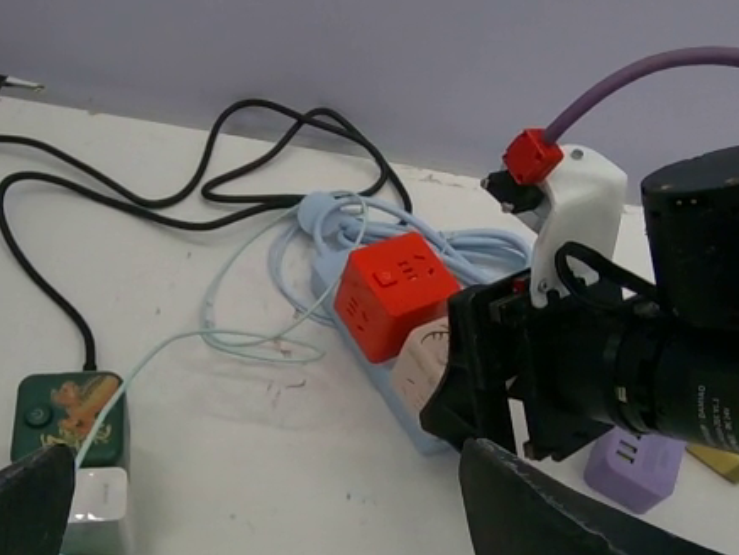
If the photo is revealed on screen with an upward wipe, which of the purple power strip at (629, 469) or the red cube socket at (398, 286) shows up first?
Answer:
the purple power strip
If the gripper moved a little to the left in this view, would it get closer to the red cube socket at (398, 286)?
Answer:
no
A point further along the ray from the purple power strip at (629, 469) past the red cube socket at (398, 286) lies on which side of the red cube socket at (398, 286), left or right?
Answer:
left
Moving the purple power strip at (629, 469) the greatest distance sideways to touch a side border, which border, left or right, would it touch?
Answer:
left
